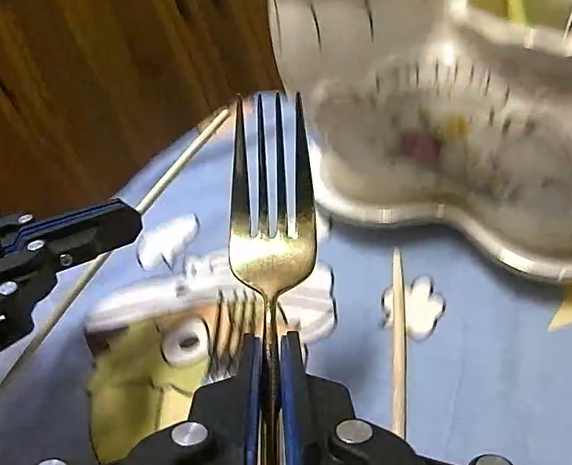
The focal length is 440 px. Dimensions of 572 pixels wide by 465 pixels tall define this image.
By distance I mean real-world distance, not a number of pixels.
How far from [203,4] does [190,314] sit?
0.688m

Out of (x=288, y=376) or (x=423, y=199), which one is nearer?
(x=288, y=376)

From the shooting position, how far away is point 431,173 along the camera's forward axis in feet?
0.638

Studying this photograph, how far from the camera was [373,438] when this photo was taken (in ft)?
0.251

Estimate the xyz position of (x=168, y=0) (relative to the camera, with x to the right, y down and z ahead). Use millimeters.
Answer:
(-210, -426, 711)

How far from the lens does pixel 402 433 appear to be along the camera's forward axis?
0.517 feet

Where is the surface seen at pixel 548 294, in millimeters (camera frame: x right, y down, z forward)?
(123, 28, 180)

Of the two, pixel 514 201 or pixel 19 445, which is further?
pixel 19 445

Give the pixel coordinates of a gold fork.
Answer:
(271, 229)

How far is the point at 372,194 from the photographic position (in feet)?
0.726

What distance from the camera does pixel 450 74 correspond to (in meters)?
0.153

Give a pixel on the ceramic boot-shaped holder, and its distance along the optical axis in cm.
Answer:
[473, 114], 15.0 cm

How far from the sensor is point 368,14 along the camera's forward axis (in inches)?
5.96

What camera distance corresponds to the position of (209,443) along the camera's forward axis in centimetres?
7.5

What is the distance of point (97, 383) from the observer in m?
0.211

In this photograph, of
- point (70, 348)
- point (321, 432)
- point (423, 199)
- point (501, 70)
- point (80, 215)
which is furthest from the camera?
point (70, 348)

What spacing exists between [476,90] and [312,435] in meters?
0.130

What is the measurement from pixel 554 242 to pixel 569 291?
0.029m

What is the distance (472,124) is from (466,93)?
0.012m
